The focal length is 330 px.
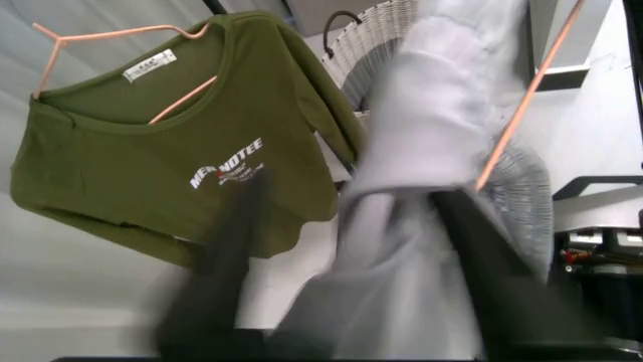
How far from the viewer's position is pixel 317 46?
5.581 ft

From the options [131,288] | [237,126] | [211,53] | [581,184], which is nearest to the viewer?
[211,53]

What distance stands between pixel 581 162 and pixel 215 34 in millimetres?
1168

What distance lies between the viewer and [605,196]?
0.747 m

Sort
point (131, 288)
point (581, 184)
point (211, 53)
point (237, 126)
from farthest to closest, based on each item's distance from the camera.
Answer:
point (131, 288) > point (581, 184) > point (237, 126) > point (211, 53)

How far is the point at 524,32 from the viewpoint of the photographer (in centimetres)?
123.2

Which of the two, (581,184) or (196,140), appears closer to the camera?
(196,140)

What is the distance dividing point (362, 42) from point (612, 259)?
89.1 centimetres

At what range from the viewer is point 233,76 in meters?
0.437

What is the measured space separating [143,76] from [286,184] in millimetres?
331

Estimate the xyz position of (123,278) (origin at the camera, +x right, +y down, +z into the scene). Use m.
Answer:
(-0.625, 0.305, 1.005)

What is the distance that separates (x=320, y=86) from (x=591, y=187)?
2.381ft

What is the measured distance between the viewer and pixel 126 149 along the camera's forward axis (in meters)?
0.428

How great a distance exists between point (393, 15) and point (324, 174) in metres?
0.632

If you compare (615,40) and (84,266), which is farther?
(615,40)

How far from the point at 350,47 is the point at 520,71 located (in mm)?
694

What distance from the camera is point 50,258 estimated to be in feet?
2.705

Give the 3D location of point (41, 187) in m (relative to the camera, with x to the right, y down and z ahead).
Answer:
(-0.358, 0.008, 0.406)

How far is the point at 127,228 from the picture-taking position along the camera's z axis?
20.27 inches

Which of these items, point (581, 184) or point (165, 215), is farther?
point (581, 184)

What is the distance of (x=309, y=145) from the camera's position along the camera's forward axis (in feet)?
1.938

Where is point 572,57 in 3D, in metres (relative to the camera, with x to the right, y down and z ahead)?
(0.794, -0.392, 1.021)

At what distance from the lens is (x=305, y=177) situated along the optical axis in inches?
26.48
